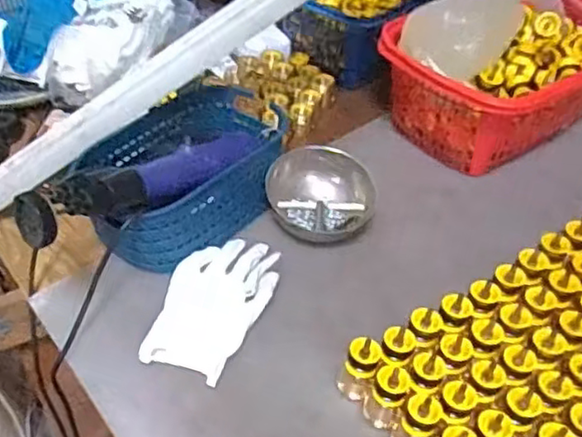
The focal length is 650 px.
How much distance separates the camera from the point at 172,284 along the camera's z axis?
1.977ft

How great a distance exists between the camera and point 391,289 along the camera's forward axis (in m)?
0.636

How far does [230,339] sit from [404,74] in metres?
0.358

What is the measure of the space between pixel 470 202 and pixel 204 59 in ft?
1.072

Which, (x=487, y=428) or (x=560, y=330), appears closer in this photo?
(x=487, y=428)

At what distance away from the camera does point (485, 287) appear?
575 millimetres

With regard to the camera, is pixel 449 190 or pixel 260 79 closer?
pixel 449 190

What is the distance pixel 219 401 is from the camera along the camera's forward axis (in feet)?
1.775

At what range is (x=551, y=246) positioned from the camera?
0.637m

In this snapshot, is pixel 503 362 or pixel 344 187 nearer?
pixel 503 362

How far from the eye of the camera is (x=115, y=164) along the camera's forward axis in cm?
65.8

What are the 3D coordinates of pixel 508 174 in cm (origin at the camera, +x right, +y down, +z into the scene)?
(24.3, -4.7, 77.6)

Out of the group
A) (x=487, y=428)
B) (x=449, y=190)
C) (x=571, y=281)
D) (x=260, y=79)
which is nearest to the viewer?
(x=487, y=428)

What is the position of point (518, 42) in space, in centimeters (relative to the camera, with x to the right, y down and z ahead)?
(24.8, -19.2, 76.7)

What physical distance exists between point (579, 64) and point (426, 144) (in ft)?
0.573

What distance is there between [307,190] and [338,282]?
0.102 m

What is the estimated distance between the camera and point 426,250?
2.231 feet

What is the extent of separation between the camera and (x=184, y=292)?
0.598 m

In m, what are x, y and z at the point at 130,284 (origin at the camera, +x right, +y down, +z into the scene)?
(-0.152, 0.063, 0.594)

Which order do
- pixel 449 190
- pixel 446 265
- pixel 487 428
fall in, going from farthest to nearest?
pixel 449 190 > pixel 446 265 > pixel 487 428

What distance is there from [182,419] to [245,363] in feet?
0.246

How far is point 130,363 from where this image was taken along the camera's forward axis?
1.782ft

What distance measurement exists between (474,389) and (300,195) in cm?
26.4
